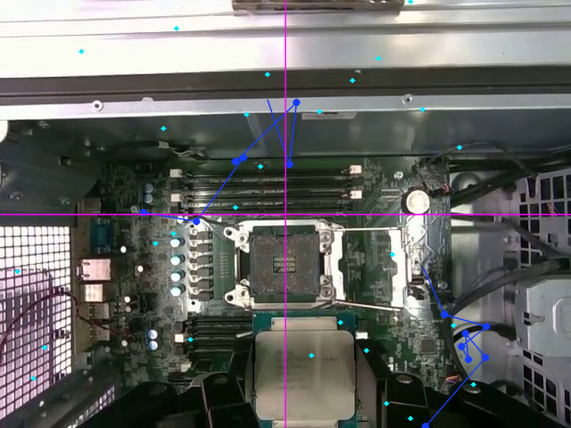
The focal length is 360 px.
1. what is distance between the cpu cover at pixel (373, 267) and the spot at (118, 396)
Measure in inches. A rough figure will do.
9 inches
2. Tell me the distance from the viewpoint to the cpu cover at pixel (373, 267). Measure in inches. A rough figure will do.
12 inches
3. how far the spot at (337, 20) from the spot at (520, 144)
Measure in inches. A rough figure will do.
7 inches
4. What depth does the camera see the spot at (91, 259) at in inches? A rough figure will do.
11 inches
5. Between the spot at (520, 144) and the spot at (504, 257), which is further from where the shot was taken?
the spot at (504, 257)
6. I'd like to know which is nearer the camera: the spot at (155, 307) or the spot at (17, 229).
the spot at (17, 229)
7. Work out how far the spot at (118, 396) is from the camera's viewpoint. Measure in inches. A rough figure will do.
12 inches
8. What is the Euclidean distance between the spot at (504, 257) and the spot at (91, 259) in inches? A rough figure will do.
14 inches
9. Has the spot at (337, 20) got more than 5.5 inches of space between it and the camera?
yes
